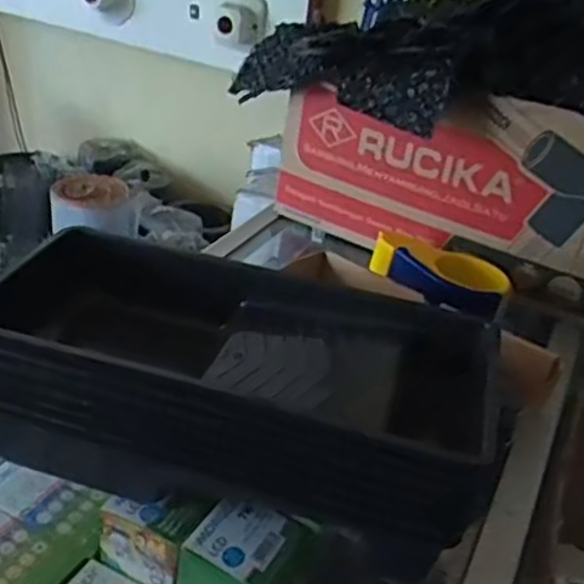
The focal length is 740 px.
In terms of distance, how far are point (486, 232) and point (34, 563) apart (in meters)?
0.540

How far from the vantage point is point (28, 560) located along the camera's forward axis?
0.504 m

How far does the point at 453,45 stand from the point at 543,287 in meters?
0.263

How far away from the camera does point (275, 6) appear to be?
1245mm

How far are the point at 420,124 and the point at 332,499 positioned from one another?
41.0cm

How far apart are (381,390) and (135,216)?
750mm

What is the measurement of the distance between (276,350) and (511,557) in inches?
8.19

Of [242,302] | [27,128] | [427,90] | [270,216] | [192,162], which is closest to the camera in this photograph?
[242,302]

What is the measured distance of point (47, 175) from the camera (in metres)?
1.237

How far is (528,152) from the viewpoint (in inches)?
29.85

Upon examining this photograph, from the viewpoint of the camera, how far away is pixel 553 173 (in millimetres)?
760

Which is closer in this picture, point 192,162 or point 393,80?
point 393,80

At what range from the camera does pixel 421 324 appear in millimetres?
506

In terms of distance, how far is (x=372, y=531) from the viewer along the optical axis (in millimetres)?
436

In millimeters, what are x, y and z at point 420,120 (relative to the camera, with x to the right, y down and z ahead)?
(121, -161, 711)

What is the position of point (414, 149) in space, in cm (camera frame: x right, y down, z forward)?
(12.9, -15.0, 79.7)

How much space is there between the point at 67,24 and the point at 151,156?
0.962 ft

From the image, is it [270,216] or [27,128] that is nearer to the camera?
[270,216]

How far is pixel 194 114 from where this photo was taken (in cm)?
146.0

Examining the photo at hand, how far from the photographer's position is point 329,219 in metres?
0.898

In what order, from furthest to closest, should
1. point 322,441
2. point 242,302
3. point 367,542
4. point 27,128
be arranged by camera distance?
point 27,128 > point 242,302 > point 367,542 > point 322,441

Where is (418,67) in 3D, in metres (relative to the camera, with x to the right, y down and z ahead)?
(0.119, -0.211, 0.714)

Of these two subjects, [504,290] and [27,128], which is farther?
[27,128]
